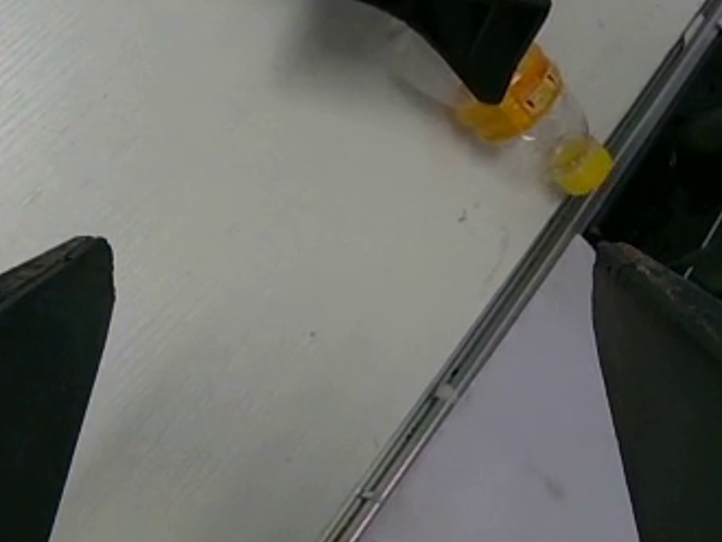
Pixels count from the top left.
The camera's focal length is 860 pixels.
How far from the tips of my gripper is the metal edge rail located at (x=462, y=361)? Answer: approx. 13.0 inches
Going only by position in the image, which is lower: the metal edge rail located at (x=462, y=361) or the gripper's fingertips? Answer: the metal edge rail located at (x=462, y=361)
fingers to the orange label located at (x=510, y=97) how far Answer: approx. 12.3 inches
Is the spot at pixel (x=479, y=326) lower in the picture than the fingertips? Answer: yes
